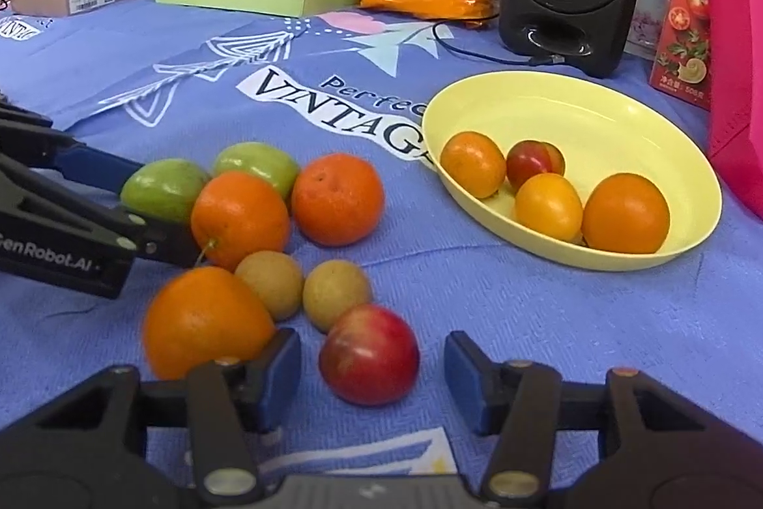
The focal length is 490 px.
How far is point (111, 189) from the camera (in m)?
0.217
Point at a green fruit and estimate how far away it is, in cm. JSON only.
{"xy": [164, 190], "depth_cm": 19.5}
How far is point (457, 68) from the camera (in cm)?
37.3
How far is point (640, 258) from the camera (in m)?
0.186
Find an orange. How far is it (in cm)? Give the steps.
Position in the image: (338, 193)
Edges: (326, 155), (348, 244)
Size in the image = √((348 − 326)² + (244 − 155)²) = 92 px
Physical size ≈ 4.0 cm
Distance = focal length × physical size ÷ size in the image = 490 × 4.0 ÷ 92 = 21.3 cm
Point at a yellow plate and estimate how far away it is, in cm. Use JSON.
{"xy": [602, 131], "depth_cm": 30.3}
